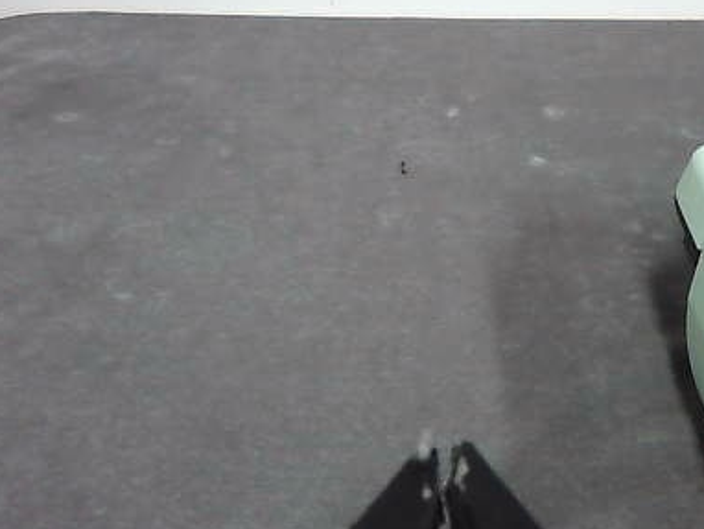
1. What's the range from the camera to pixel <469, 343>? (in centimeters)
32.8
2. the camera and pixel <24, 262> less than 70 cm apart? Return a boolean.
true
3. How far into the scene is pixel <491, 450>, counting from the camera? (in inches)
11.0
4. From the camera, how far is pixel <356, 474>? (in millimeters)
275
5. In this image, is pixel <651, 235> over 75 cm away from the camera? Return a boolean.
false
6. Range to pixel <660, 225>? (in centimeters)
39.6
